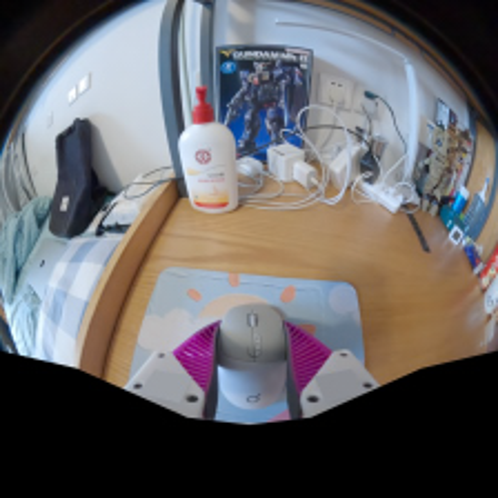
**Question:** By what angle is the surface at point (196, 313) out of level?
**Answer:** ~1 deg.

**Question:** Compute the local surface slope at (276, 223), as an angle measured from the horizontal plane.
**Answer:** ~0 deg.

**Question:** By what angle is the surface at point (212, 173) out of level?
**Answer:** ~90 deg.

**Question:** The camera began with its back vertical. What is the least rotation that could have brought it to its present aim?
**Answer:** ~51 deg.

